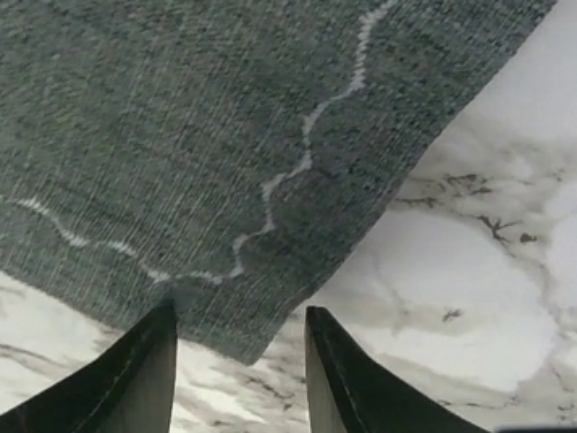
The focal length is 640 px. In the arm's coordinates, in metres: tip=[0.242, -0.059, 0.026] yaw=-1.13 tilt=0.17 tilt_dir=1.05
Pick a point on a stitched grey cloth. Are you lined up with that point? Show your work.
Stitched grey cloth: pixel (147, 73)
Going straight down, the gripper lands at: (243, 290)
Error right in the picture ≈ -0.016 m
Error up in the picture ≈ 0.058 m
Picture right, in the arm's axes = (cos(yaw), sin(yaw)) = (cos(-1.13), sin(-1.13)) = (0.427, -0.904)
Picture up, in the arm's axes = (-sin(yaw), cos(yaw)) = (0.904, 0.427)
Move = error right × picture right + error up × picture up = -0.016 × (0.427, -0.904) + 0.058 × (0.904, 0.427) = (0.046, 0.039) m
New position = tip + move = (0.242, -0.059) + (0.046, 0.039) = (0.288, -0.020) m
Length of the move = √(0.046² + 0.039²) = 0.060 m
Lined up (within 0.02 m)? 0.060 ≥ 0.02, so no
